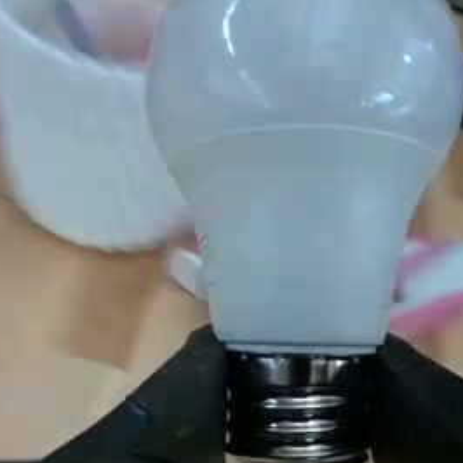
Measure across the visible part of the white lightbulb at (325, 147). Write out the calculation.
Real size ≈ 5.3 cm
Endpoints: (159, 147), (449, 147)
Size in the image = 449 - 159 = 290 px
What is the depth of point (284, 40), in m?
0.087
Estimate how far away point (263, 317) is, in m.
0.098
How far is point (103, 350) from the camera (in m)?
0.273
